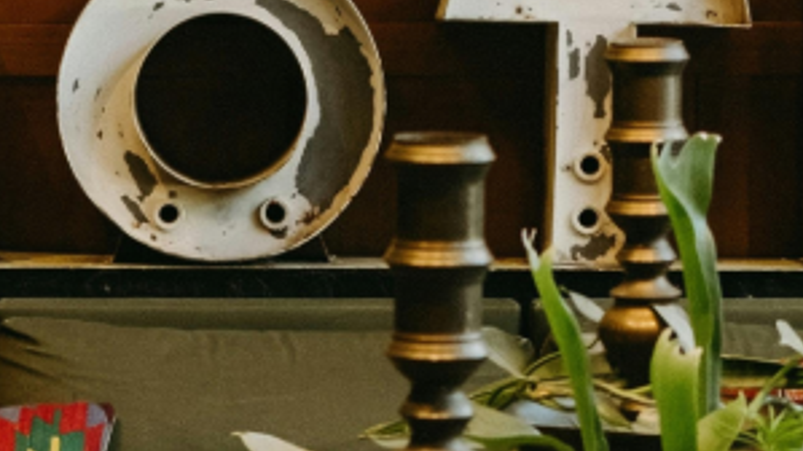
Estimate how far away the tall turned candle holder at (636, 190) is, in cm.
399.1
